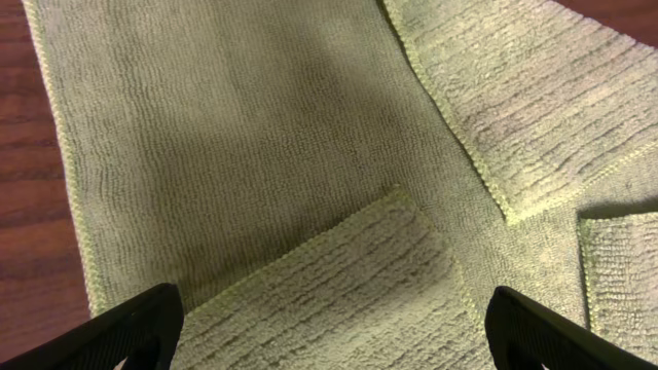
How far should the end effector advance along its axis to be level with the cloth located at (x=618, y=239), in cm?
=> 6 cm
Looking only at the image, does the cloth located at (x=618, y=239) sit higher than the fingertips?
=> yes
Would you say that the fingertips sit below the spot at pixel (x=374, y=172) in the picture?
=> yes
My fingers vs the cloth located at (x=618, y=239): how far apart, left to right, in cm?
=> 13 cm to the right
